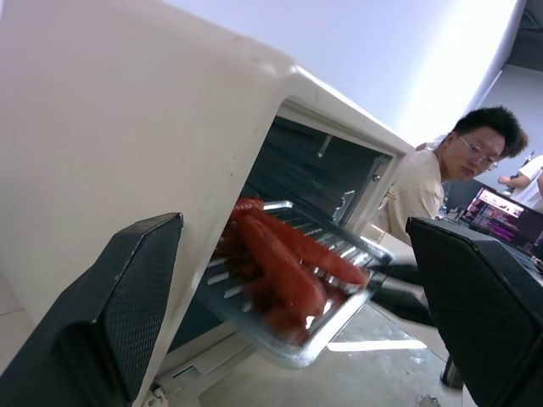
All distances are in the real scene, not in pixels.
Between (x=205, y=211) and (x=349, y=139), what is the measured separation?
0.121 metres

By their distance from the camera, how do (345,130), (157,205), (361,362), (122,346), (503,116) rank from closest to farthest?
(122,346), (157,205), (345,130), (361,362), (503,116)

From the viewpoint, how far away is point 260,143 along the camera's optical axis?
106 millimetres

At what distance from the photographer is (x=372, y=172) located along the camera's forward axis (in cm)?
36.0

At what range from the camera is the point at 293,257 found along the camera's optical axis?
0.212 metres

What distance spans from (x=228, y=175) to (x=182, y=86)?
0.125 feet

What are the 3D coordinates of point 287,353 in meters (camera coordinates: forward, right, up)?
(0.137, 0.007, -0.061)

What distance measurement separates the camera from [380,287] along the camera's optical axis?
24.2cm

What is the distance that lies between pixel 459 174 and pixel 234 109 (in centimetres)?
115.8

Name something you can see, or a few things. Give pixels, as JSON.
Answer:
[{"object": "toaster oven", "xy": [128, 111]}]

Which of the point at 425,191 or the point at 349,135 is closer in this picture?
the point at 349,135

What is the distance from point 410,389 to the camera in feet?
1.029

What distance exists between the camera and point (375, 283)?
240 millimetres

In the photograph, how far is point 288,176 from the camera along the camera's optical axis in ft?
1.309

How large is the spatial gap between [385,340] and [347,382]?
10.2 centimetres

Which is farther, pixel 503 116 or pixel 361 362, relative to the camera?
pixel 503 116

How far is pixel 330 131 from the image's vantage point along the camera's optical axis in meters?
0.175

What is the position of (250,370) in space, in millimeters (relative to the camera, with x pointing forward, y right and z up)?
(255, -15, -127)
